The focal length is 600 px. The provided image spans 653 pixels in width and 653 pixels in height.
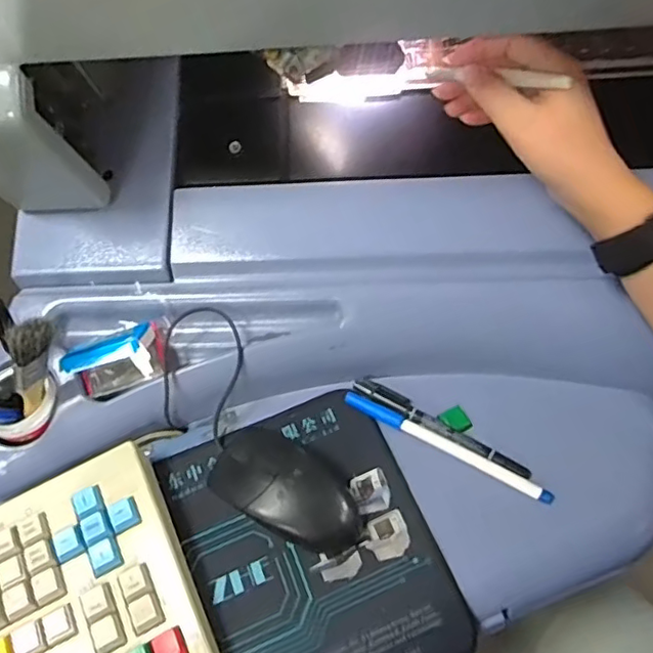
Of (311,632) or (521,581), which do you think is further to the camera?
(521,581)

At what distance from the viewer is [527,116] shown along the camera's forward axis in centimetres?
37.4

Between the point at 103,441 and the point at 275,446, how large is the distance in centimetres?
13.9

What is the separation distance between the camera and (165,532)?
0.398 m

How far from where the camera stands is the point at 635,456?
44.7 centimetres

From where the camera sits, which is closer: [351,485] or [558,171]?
[558,171]

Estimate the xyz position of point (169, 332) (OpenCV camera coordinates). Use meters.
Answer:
(-0.119, 0.004, 0.454)

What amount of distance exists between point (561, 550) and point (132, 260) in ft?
1.295

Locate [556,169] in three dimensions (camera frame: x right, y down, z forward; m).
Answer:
(0.144, -0.099, 0.378)

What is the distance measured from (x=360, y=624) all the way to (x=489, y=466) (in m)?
0.139

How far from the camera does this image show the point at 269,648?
0.380m

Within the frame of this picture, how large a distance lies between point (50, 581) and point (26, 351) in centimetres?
14.8

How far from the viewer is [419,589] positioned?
38.8 cm

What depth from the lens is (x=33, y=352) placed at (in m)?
0.379

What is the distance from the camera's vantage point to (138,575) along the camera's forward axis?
0.383 meters

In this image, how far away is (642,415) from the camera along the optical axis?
1.486 feet

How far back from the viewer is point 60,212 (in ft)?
1.580

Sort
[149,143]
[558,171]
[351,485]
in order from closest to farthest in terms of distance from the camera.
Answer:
[558,171] → [351,485] → [149,143]

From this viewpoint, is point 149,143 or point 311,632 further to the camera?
point 149,143

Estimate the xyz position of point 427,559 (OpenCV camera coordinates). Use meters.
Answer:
(0.066, 0.154, 0.397)

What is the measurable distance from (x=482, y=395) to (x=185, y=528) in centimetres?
24.5

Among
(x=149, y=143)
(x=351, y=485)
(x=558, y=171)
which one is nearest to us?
(x=558, y=171)

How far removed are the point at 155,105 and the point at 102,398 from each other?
23.2 centimetres
